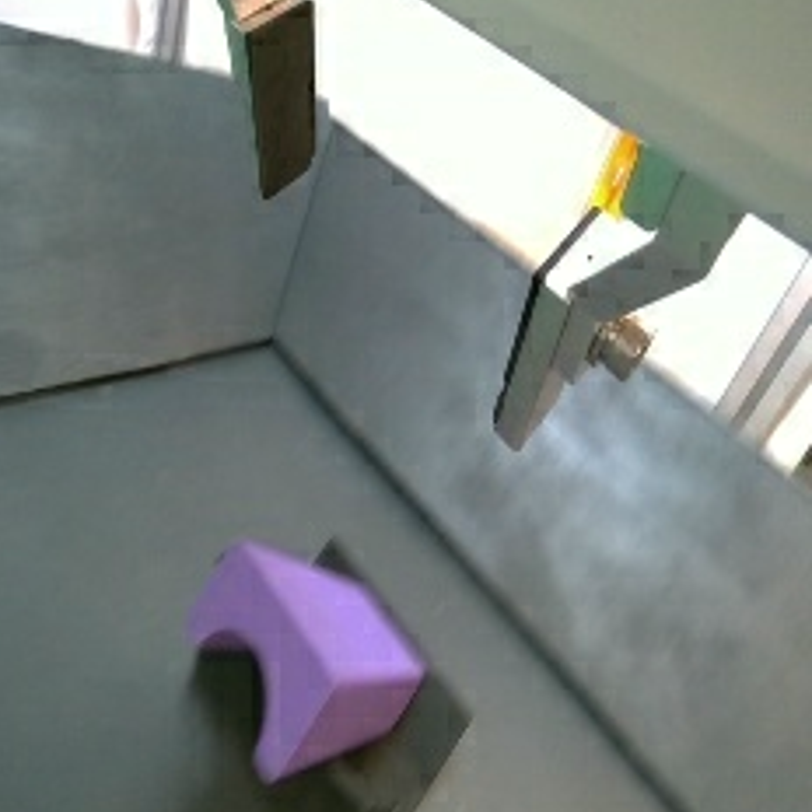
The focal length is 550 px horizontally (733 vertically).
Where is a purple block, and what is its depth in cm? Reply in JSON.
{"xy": [337, 677], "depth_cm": 19.4}
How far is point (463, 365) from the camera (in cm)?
50.3
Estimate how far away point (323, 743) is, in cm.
21.4
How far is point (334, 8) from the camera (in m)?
0.744
